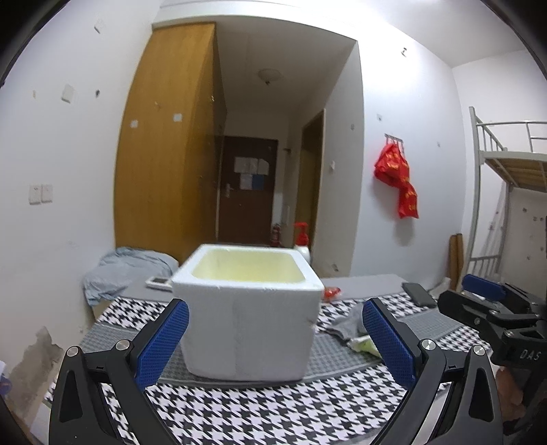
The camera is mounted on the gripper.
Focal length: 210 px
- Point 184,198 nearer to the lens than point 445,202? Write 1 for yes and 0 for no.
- 1
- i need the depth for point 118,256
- around 123 cm
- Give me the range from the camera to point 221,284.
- around 22 cm
